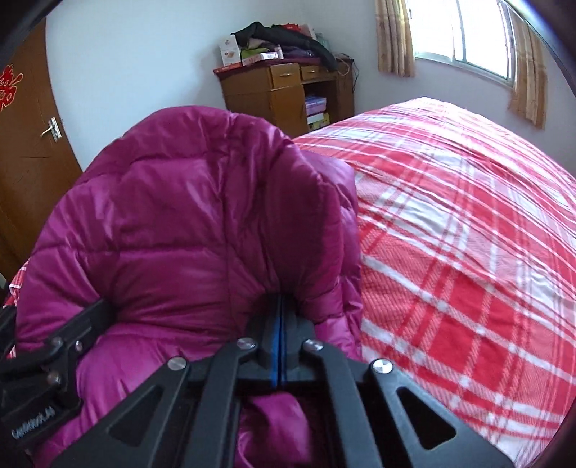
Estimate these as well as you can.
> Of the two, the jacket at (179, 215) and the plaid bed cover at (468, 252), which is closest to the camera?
The jacket.
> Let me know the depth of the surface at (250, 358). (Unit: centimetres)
7 cm.
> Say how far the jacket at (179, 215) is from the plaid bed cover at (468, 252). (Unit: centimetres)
22 cm.
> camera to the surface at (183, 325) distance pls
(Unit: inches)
4 in.
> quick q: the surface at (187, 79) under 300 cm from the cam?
Yes.
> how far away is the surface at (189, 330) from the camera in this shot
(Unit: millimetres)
115 mm.
